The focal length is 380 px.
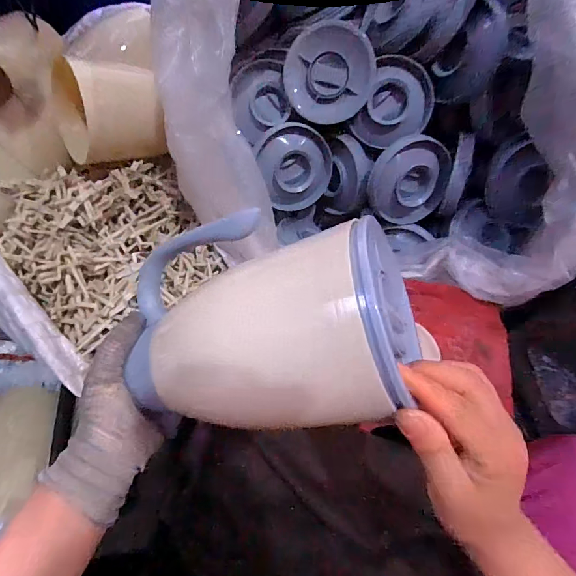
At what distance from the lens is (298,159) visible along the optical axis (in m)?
0.623

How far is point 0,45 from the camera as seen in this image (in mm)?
608

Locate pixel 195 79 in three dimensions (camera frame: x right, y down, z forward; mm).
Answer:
(-103, -233, 420)

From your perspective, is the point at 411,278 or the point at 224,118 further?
the point at 411,278

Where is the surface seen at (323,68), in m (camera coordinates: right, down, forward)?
(0.054, -0.336, 0.576)

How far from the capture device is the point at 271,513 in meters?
0.400

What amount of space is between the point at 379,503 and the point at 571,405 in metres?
0.591

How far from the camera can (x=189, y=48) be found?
40.7 cm

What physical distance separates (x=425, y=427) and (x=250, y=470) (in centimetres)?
25.8

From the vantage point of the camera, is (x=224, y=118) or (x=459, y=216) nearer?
(x=224, y=118)

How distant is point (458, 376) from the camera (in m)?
0.243

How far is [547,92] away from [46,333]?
693mm

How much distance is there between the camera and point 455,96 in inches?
22.70

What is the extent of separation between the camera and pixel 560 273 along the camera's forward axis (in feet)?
1.492

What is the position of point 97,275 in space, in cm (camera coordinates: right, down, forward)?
(-29.5, -1.9, 58.4)

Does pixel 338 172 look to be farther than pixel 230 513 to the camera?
Yes

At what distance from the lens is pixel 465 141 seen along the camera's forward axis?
57.6 cm

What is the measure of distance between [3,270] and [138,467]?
15.52 inches

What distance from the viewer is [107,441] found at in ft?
0.960

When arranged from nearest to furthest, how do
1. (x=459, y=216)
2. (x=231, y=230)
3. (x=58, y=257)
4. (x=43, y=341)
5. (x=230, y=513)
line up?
(x=231, y=230) → (x=230, y=513) → (x=43, y=341) → (x=58, y=257) → (x=459, y=216)

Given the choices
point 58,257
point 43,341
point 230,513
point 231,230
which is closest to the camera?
point 231,230

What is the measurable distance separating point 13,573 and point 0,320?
1.175 ft

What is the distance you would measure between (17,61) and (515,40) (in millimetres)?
735
